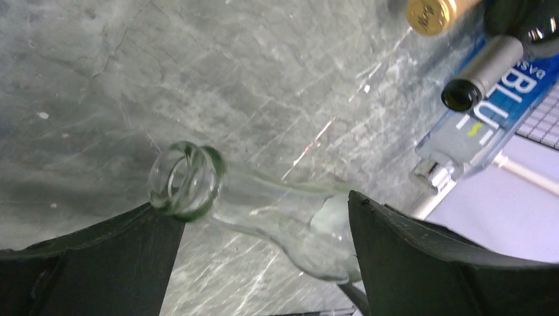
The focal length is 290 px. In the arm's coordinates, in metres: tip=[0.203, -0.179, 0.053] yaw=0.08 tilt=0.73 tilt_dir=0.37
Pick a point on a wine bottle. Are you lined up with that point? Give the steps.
Wine bottle: at (432, 14)
Where the gripper would land if lowered straight down: (224, 153)
Error right in the picture ≈ 0.117 m
Error up in the picture ≈ 0.071 m
Picture right, in the arm's axes = (cos(yaw), sin(yaw)) = (cos(0.08), sin(0.08)) = (0.997, 0.080)
Picture up, in the arm's axes = (-sin(yaw), cos(yaw)) = (-0.080, 0.997)
Move = error right · picture right + error up · picture up = 0.117 · (0.997, 0.080) + 0.071 · (-0.080, 0.997) = (0.111, 0.080) m
Goal = tip + move = (0.203, -0.179) + (0.111, 0.080) = (0.314, -0.099) m
Length of the move = √(0.111² + 0.080²) = 0.137 m
Lined up (within 0.02 m)? 0.137 ≥ 0.02, so no
